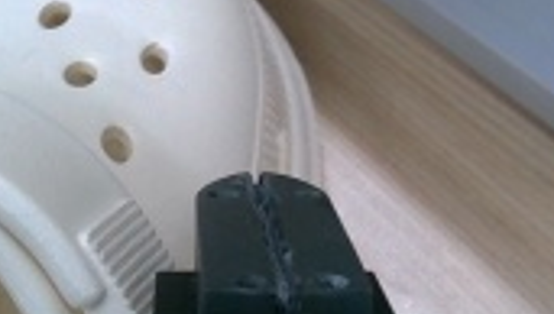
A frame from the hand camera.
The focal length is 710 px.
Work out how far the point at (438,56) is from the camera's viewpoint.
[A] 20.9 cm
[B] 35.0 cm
A
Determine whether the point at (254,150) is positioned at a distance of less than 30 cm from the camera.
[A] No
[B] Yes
B
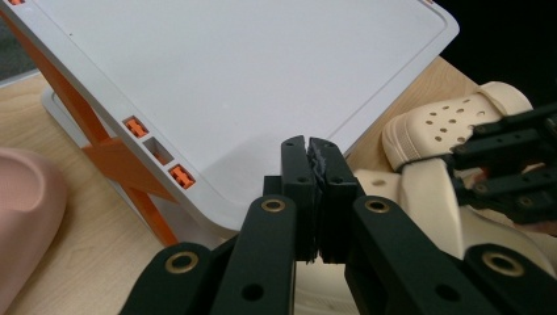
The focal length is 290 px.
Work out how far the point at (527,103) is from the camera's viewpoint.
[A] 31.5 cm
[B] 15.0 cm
A
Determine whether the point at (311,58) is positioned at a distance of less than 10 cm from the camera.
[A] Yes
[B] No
B
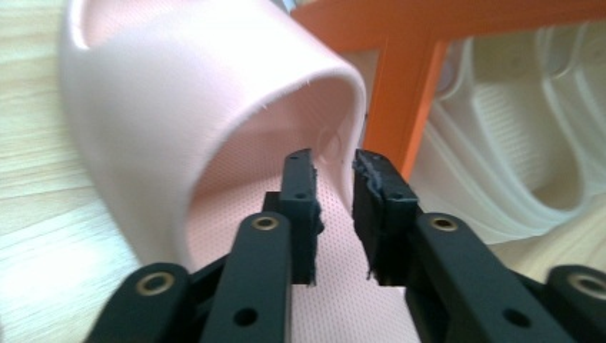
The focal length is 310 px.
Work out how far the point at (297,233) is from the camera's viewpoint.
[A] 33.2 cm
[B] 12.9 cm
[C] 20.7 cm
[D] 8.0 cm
D
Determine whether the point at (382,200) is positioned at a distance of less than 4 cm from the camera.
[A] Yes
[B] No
B
